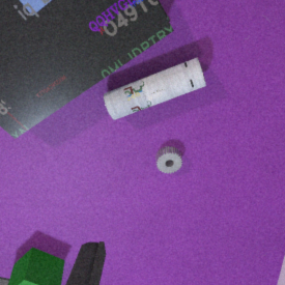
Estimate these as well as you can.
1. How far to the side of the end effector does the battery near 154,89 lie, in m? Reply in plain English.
With respect to the gripper tips, the lateral displacement of the battery near 154,89 is 0.018 m to the left.
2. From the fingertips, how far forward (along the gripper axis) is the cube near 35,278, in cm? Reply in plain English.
The approach-axis offset between the TCP and the cube near 35,278 is 11.9 cm.
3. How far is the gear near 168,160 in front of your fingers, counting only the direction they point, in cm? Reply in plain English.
Only counting the approach direction, the gear near 168,160 is forward of the fingertip plane by 14.4 cm.
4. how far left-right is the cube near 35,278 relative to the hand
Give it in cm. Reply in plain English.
The lateral shift required before the jaws line up with the cube near 35,278 is 13.2 cm to the left.
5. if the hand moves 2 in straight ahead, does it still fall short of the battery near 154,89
yes
